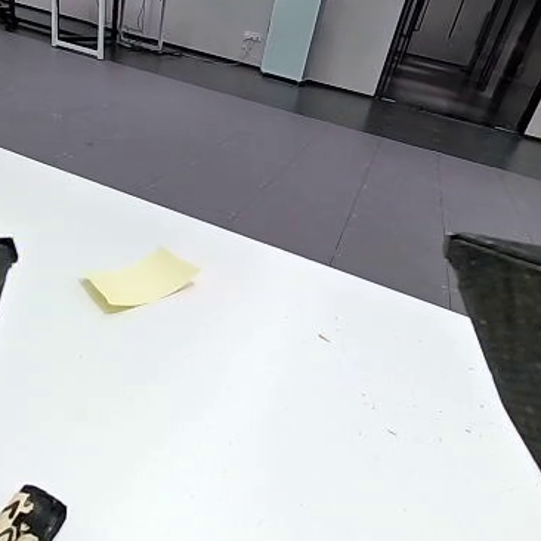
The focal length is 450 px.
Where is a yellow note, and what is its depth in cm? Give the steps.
Pixel: (142, 278)
Endpoints: (94, 297), (192, 263)
Size in pixels = √((192 − 94)² + (297 − 263)²) = 104 px
True size ≈ 9.5 cm
Distance from the camera = focal length × true size ÷ size in pixels = 450 × 9.5 ÷ 104 = 41.1 cm
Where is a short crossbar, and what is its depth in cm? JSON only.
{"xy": [15, 522], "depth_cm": 20.0}
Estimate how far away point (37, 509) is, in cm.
20.7
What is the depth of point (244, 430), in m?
0.272
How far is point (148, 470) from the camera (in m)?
0.238
